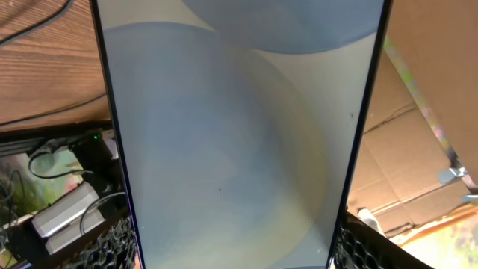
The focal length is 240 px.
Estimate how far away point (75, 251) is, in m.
0.061
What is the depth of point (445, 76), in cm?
63.1
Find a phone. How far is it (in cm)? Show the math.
Location: (240, 75)
Edges: (116, 134), (361, 134)
Apparent size = 361 - 116 = 245 px
Actual size ≈ 7.6 cm
Distance = focal length · actual size / apparent size = 240 · 7.6 / 245 = 7.4 cm
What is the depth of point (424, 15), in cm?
57.7
